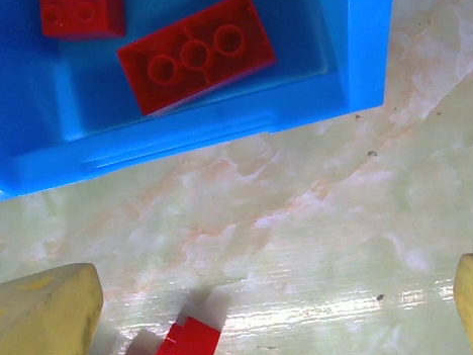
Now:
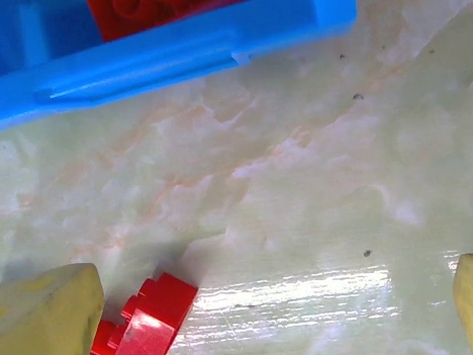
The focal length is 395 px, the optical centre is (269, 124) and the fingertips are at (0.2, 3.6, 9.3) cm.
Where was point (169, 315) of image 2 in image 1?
out of view
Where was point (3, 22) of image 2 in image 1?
[38, 83]
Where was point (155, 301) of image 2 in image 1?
[181, 345]
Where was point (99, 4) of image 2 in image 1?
[135, 71]
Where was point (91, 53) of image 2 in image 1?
[136, 128]
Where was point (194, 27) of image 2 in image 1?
[235, 108]
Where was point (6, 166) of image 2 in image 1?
[34, 215]
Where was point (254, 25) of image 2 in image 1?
[290, 108]
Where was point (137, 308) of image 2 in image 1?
[166, 354]
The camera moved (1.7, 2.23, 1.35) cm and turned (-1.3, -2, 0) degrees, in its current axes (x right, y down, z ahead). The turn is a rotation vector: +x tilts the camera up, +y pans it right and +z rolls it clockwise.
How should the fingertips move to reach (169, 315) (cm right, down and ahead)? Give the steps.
In image 1: out of view, so can't triangulate
Depth ≈ 16.7 cm
Right of the camera = (x - centre x) · depth / focal length = (169 - 269) · 16.7 / 395 = -4.2 cm
Down from the camera = (y - centre y) · depth / focal length = (315 - 124) · 16.7 / 395 = 8.1 cm
From the fingertips = (right, down, depth) - fingertips = (-4.2, 8.1, 16.7) - (0.2, 3.6, 9.3) = (-4.4, 4.5, 7.4) cm
Is that point where the fingertips would close? no
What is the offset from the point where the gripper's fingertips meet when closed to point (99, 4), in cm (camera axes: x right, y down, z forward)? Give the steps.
In image 1: (135, 71)
Lens distortion: small
Without the rotation = (135, 71) rotated by (1.3, 2, 0) degrees = (150, 62)
Shift in y = 62 - 4 = 58 px
Pixels from centre = 62 - 124 = -62 px
Depth = (focal length · move down - pixels from centre · move ahead) / shift = (395 · 2.23 - (-62) · 1.35) / 58 = (880.85 - (-83.7)) / 58 = 964.55 / 58 = 16.6 cm
Right of the camera = (x - centre x) · depth / focal length = (99 - 269) · 16.6 / 395 = -7.1 cm
Down from the camera = (y - centre y) · depth / focal length = (4 - 124) · 16.6 / 395 = -5.0 cm
From the fingertips = (right, down, depth) - fingertips = (-7.1, -5.0, 16.6) - (0.2, 3.6, 9.3) = (-7.3, -8.6, 7.3) cm
Is that point where the fingertips would close? no
